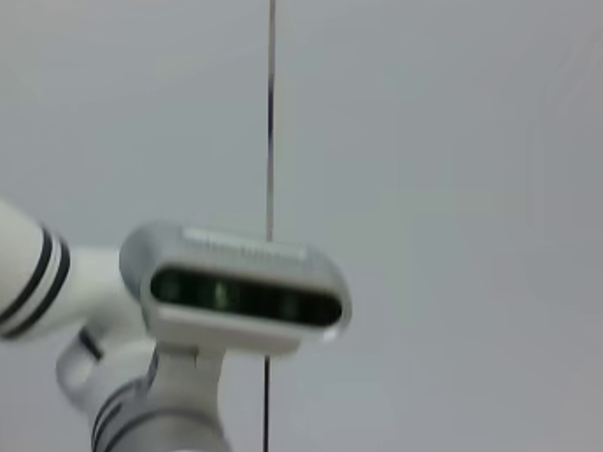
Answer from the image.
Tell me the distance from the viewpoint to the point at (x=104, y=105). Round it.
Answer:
81 cm.
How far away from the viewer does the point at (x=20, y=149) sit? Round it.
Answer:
81 cm.
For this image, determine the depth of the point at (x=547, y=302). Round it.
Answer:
87 cm.
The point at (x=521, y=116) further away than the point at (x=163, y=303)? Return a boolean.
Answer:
True
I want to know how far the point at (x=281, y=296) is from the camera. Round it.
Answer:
43 cm.
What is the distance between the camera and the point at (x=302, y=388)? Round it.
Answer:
86 cm.
